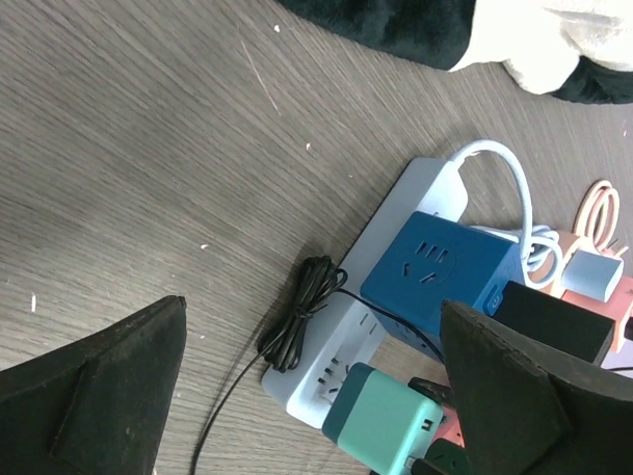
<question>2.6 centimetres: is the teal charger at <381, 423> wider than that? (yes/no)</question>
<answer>Yes.</answer>
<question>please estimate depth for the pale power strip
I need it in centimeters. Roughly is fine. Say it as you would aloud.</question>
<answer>Twenty-four centimetres.</answer>
